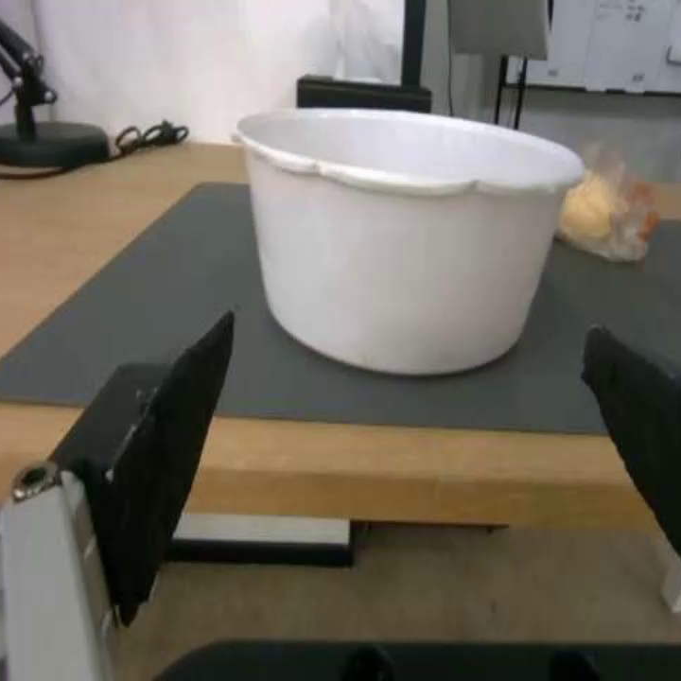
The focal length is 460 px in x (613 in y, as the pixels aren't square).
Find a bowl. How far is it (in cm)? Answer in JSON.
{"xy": [406, 235], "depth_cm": 23.7}
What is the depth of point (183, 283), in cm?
36.1
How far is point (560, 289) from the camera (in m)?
0.40
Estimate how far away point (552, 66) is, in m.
2.60
